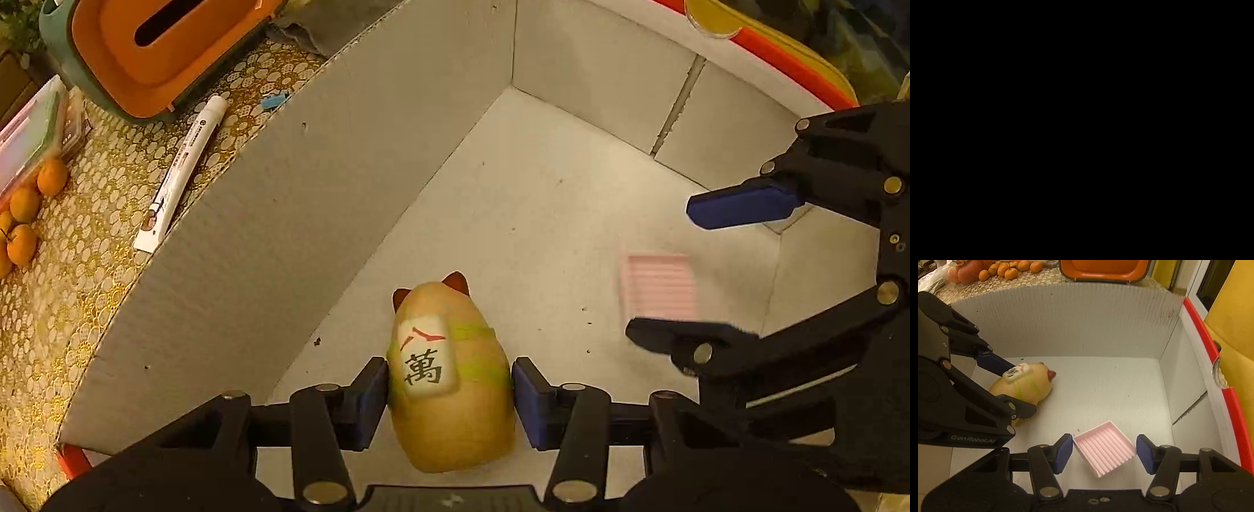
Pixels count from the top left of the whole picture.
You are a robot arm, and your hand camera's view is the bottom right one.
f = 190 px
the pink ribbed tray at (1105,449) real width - 4 cm.
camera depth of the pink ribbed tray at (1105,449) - 14 cm.
